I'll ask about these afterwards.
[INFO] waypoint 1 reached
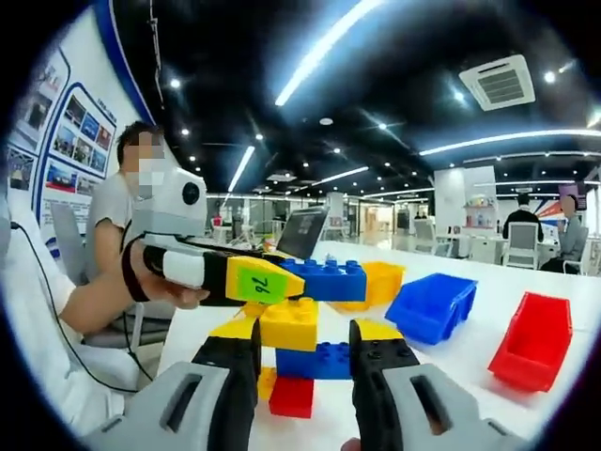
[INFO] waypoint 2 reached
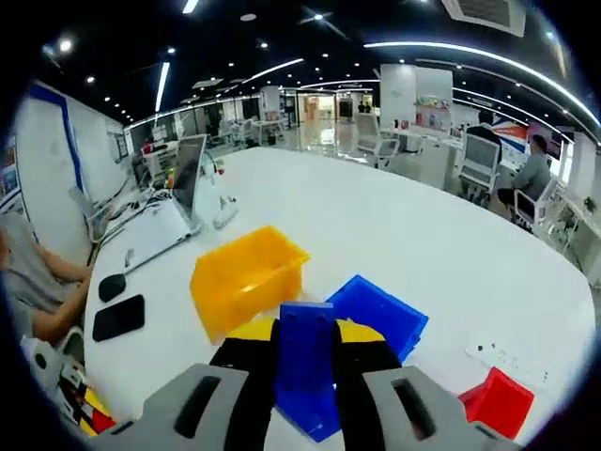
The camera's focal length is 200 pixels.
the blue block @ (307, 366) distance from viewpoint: 0.1 meters
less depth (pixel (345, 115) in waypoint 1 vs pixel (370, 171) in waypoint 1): pixel (345, 115) in waypoint 1
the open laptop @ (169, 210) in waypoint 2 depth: 0.6 meters
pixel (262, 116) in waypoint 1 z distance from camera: 2.9 meters
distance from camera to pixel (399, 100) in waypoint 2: 3.6 meters
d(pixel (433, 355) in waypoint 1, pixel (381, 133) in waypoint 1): 3.9 meters
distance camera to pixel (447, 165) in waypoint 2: 2.1 meters
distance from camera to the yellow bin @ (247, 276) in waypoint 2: 0.3 meters
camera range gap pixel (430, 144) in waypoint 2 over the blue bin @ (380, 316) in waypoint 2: 2.0 meters
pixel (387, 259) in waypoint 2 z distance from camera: 0.4 meters
